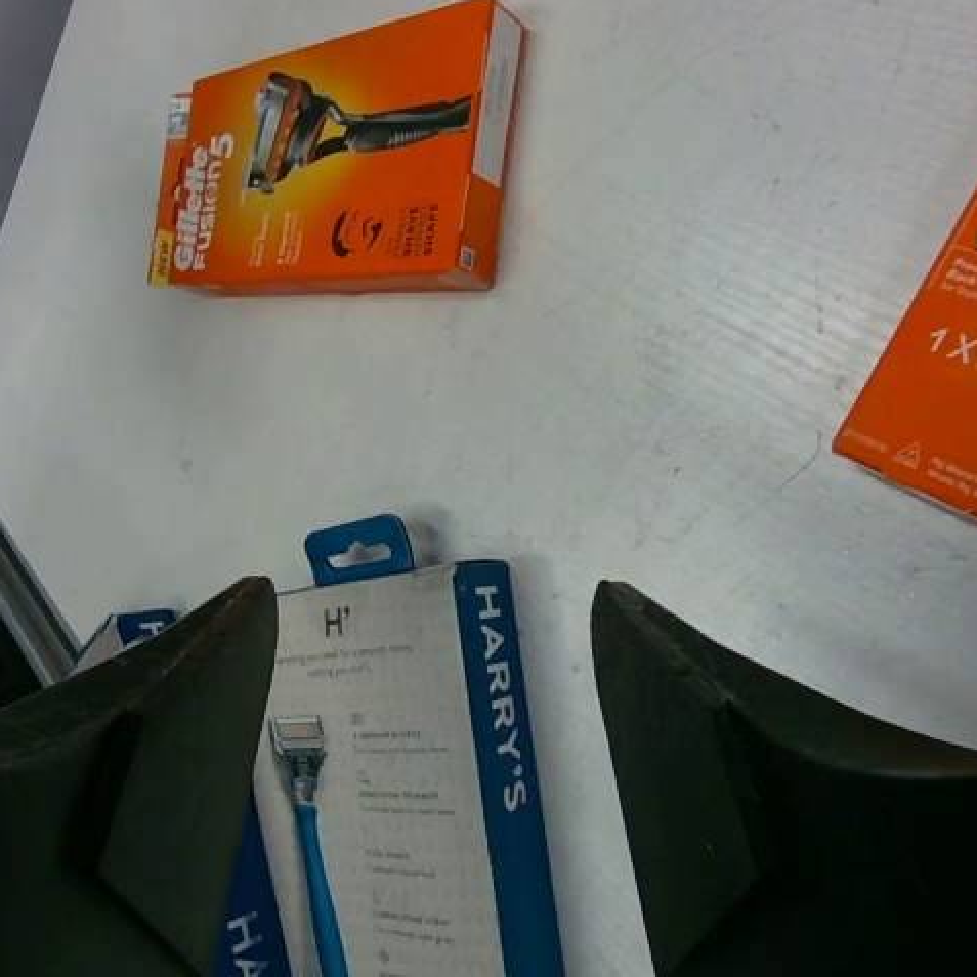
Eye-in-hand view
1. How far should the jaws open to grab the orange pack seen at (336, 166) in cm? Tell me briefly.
Best guess: 10.2 centimeters.
